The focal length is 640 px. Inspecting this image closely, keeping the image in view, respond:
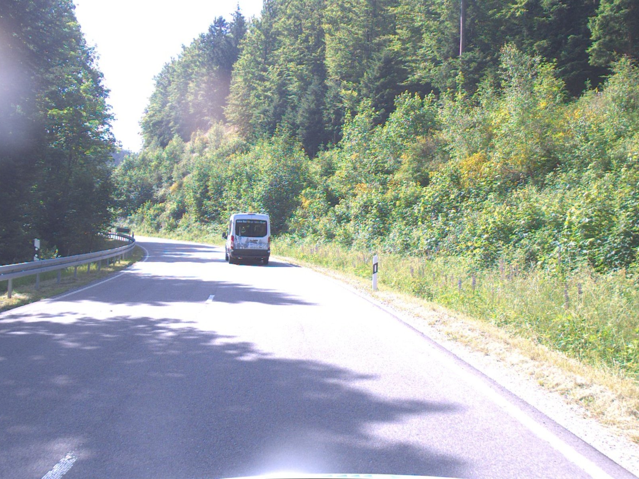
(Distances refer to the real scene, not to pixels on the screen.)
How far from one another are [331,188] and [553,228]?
34.6m

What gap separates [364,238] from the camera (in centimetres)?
3620

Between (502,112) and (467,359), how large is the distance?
92.0ft

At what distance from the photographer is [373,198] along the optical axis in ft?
131

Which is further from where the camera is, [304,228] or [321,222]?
[304,228]

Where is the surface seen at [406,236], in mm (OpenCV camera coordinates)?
(3986, -142, 29521)

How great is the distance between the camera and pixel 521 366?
7.81m

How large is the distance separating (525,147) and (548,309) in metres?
17.5

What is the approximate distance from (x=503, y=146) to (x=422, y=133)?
43.0 feet

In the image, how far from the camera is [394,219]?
35751 mm

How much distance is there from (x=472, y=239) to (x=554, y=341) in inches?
510

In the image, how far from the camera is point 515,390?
263 inches

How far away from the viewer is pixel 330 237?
4424 cm

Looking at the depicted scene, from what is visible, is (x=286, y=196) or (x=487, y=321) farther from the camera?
(x=286, y=196)

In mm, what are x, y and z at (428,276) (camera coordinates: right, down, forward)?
(3332, 1086, 19720)

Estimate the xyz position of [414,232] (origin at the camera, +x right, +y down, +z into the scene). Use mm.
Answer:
(4509, -342, 30535)

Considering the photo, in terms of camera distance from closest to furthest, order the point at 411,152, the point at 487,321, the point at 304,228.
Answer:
the point at 487,321, the point at 411,152, the point at 304,228

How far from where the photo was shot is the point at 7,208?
26.0m

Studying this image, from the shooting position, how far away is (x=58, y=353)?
8546mm

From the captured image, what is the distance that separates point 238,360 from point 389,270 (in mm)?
16872

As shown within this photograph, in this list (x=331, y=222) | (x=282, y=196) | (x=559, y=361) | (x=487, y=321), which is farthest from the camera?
(x=282, y=196)

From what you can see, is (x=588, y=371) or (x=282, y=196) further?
(x=282, y=196)

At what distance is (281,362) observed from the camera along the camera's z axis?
8.10 m
